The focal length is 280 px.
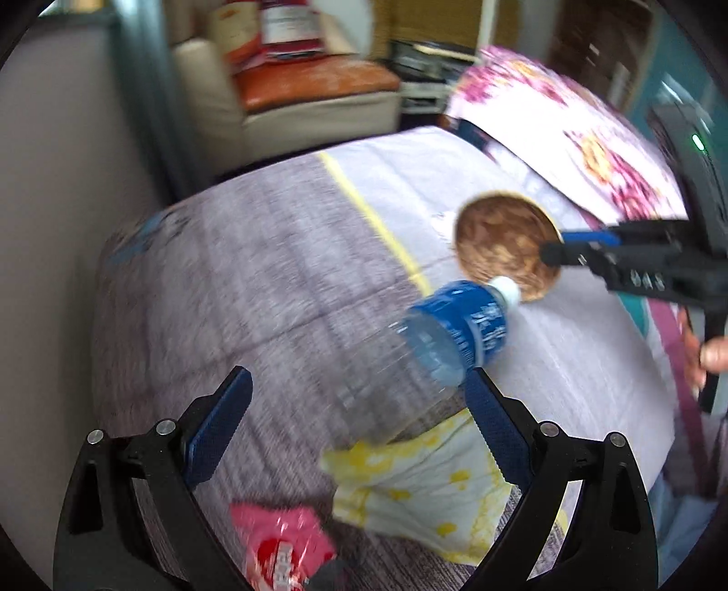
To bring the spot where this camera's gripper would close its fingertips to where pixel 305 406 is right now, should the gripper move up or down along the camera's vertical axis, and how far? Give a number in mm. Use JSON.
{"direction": "down", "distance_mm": 43}

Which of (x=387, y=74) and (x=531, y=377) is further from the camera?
(x=387, y=74)

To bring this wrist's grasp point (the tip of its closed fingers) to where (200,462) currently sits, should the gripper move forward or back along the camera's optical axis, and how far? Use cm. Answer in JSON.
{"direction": "back", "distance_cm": 6.9}

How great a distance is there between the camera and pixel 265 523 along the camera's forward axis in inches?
4.76

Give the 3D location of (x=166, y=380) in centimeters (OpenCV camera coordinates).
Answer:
(-15.5, 6.9, 18.3)

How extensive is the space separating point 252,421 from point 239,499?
2.44 inches

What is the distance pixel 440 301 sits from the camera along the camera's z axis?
16.6cm

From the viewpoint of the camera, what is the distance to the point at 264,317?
0.710 feet

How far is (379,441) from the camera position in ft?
0.570

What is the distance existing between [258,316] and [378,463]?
0.144 m

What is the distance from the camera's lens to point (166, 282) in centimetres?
23.0

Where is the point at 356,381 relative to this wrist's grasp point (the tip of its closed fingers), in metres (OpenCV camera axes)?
(0.000, 0.026, 0.064)

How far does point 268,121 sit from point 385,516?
40.87 inches

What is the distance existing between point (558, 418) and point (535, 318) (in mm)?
97

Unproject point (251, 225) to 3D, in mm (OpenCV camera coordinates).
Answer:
(-107, -73, 268)

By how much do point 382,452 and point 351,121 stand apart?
43.34 inches

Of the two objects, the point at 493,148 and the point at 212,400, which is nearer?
the point at 212,400

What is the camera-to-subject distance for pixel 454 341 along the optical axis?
0.150 meters

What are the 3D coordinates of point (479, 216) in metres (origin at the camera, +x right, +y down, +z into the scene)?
(0.102, -0.066, 0.209)

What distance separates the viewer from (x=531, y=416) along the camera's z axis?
72 mm

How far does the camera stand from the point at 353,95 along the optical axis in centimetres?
83.8

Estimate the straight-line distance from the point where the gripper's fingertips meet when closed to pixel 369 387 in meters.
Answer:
0.070

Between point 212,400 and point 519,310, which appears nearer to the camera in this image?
point 212,400

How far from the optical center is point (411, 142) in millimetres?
366

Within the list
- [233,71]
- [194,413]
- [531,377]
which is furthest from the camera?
[233,71]

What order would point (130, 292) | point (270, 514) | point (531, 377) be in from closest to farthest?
point (270, 514)
point (531, 377)
point (130, 292)

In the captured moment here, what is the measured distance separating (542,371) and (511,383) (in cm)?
3.8
